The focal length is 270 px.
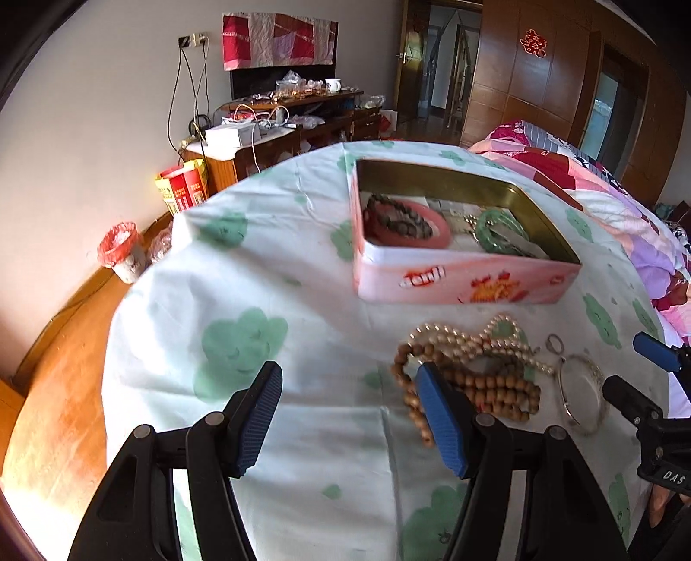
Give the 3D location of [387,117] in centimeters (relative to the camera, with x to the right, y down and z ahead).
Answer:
(41.5, -189.6, 231.6)

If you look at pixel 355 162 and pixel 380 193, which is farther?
pixel 380 193

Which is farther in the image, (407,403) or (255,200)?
(255,200)

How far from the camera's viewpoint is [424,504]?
0.091 metres

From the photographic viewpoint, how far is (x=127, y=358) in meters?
0.127

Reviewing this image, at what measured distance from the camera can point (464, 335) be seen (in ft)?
0.531

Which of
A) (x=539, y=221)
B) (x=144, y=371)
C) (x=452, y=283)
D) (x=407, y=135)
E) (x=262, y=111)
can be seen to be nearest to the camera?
(x=144, y=371)

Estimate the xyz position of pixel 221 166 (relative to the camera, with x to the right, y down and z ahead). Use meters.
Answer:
(-0.566, -0.586, 0.987)

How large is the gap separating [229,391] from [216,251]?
10.9cm

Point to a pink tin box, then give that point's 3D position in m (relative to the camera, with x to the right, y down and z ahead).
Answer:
[466, 287], at (0.082, -0.007, 0.171)

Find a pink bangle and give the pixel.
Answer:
(435,223)

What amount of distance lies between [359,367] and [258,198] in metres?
0.199

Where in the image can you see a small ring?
(555,344)

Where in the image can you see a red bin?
(121, 250)

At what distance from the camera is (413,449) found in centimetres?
11.2

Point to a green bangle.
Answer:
[501, 233]

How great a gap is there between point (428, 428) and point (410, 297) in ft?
0.296

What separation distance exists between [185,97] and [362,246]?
144.4 centimetres

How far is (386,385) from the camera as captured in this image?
138mm

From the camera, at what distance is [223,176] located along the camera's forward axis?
103.1cm

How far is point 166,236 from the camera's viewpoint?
3.124ft

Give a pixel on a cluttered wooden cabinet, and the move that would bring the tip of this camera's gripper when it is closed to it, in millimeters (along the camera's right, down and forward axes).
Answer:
[280,129], offset (-318, -827, 915)

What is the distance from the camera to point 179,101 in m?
0.832
